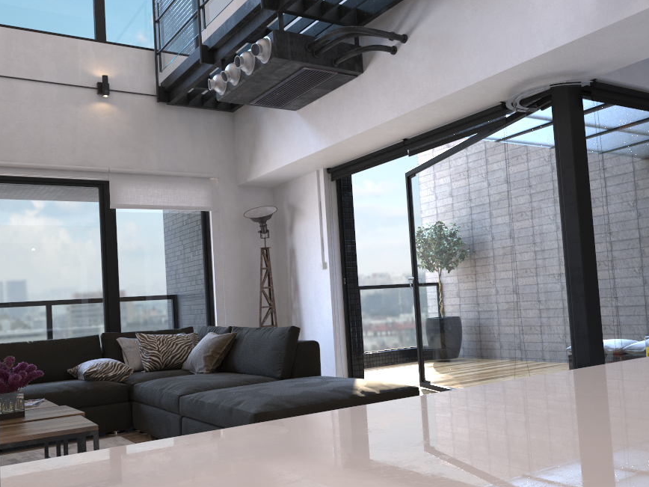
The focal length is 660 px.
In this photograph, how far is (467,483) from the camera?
0.39 m

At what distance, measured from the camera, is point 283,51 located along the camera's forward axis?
4.49 m

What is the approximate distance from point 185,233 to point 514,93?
3508 mm

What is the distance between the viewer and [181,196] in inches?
250

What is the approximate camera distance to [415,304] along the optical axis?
6.27 metres

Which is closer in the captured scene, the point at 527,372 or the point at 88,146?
the point at 527,372

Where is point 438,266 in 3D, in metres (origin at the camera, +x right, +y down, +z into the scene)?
(1.00, 0.20, 5.79)

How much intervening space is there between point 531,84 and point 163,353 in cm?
332

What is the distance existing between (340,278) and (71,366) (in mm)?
2359

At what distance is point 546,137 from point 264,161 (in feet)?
9.17

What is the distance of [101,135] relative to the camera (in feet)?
19.8

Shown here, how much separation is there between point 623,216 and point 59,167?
448 cm

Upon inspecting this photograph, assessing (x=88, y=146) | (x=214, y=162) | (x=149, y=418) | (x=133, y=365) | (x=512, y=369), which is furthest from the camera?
(x=214, y=162)

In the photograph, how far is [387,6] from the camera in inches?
178

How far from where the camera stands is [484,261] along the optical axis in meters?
4.99

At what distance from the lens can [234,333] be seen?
4.92 metres

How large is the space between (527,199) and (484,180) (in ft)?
1.96

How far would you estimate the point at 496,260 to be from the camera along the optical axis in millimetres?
4829

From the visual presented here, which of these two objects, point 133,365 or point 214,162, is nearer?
point 133,365

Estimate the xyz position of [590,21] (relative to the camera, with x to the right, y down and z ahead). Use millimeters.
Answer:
(1294, -1080, 3225)

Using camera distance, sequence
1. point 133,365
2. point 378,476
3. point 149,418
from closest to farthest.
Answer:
point 378,476, point 149,418, point 133,365

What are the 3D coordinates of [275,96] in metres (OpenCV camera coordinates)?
(-0.38, -1.14, 5.24)

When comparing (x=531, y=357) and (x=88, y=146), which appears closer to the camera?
(x=531, y=357)
